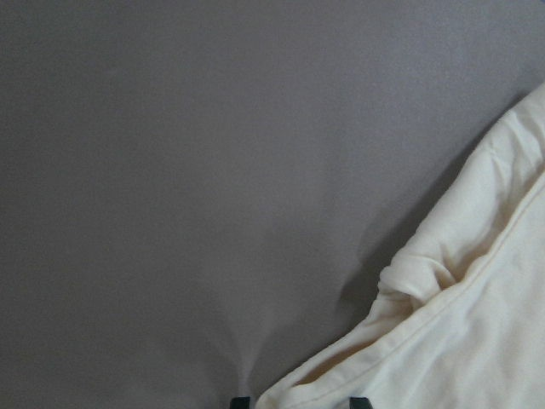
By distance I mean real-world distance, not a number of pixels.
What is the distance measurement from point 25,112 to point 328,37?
0.125m

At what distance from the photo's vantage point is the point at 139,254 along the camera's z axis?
15.4cm

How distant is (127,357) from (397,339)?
0.104m

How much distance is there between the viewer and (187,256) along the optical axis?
0.157 metres

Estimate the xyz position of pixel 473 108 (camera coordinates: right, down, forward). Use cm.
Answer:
(9.5, -4.6, 18.7)

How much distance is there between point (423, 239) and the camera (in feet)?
0.548

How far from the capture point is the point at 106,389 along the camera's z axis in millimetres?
149

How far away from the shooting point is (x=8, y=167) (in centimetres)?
14.5

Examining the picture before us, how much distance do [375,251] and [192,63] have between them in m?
0.111

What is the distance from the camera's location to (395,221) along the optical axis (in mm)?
176

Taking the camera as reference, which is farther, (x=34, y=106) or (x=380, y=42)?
(x=380, y=42)

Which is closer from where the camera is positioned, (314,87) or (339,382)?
(339,382)

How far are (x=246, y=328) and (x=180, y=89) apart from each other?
0.100 metres

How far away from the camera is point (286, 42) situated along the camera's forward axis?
0.169 m

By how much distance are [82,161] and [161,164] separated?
1.15 inches

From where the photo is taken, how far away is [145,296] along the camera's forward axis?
0.153m

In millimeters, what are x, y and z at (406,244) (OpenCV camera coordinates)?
(57, 16, 169)

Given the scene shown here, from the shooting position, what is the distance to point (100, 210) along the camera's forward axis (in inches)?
5.96

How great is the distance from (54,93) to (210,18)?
0.068 m

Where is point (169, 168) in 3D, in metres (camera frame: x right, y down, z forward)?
(-0.041, -0.015, 0.157)
